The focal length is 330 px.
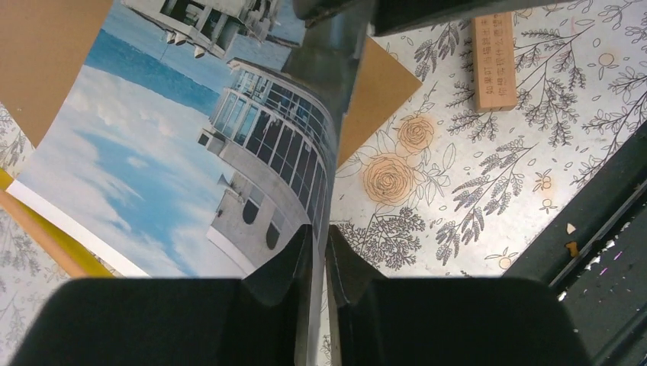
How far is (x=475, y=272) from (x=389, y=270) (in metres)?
0.063

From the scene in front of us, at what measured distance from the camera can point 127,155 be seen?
1.021 feet

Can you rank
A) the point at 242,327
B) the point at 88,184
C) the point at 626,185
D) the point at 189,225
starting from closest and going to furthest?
the point at 242,327
the point at 626,185
the point at 189,225
the point at 88,184

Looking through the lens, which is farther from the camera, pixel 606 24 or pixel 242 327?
pixel 606 24

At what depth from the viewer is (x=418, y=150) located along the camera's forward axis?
0.254m

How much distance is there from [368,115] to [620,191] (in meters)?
0.183

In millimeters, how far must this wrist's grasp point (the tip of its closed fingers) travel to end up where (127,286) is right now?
117

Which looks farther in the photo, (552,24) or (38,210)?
(38,210)

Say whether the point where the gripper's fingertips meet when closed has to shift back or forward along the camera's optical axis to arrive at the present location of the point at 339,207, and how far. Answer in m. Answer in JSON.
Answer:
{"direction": "forward", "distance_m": 0.116}

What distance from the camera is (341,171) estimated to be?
26.8cm

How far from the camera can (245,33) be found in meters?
0.289

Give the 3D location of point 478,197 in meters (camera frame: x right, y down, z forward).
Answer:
(0.113, 0.008, 0.242)

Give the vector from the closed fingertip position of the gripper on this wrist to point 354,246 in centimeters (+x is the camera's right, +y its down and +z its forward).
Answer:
(2.5, 2.9, 11.2)

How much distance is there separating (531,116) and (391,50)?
4.58 inches

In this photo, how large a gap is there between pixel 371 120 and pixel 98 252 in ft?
0.942

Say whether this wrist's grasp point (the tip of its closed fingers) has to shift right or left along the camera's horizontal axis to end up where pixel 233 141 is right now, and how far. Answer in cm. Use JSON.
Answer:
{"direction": "left", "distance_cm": 7.7}

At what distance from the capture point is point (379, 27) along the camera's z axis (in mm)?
98

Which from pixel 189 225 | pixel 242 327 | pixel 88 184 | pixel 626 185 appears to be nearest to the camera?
pixel 242 327

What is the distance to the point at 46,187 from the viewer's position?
0.335m

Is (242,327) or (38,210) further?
(38,210)

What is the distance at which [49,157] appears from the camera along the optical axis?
0.336m

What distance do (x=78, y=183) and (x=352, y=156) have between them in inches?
10.85

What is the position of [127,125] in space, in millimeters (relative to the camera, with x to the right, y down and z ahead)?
(-190, -59, 313)

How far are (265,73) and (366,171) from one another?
12.1cm

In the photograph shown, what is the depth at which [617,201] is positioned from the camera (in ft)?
0.737

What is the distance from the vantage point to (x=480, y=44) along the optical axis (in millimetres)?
235

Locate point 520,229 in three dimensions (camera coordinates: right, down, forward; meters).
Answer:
(0.141, 0.031, 0.235)
